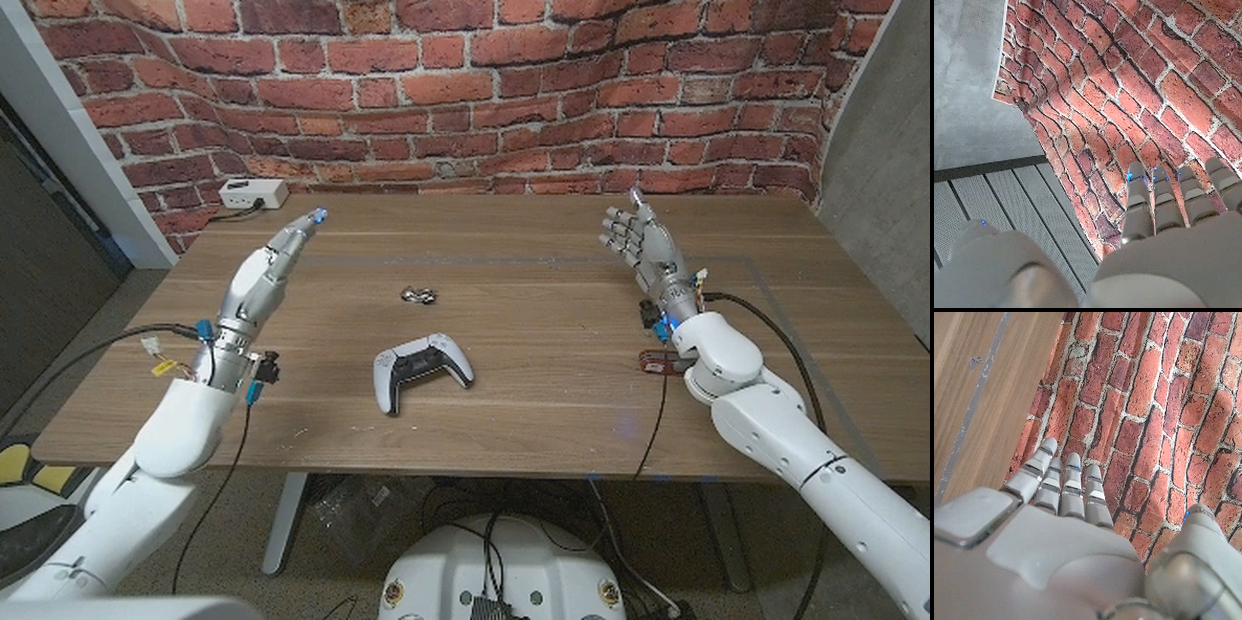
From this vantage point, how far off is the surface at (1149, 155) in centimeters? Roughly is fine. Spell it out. Seventy-one centimetres.
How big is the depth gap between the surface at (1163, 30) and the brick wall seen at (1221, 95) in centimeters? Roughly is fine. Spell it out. Twelve centimetres.
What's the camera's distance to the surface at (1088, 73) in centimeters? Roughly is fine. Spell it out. Eighty-four centimetres.
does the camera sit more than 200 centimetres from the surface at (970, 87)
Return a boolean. False
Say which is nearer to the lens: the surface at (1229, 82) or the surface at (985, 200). The surface at (1229, 82).
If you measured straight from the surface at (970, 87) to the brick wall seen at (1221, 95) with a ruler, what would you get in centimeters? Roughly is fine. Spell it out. One hundred nineteen centimetres.
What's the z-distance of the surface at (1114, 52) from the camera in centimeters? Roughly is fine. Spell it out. Seventy-seven centimetres.
